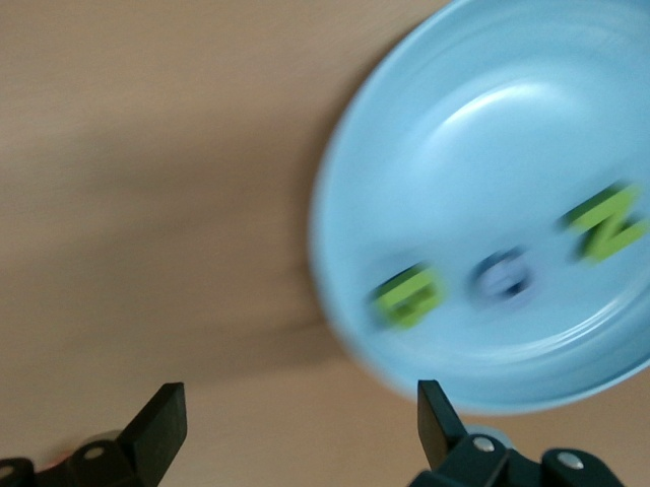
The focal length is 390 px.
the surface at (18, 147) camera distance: 17.0 centimeters
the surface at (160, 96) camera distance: 16.5 centimeters
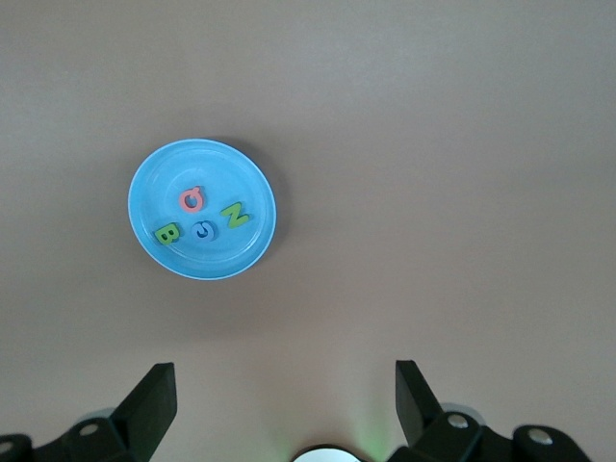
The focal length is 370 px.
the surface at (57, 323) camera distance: 58.4 centimeters
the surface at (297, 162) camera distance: 50.7 centimeters
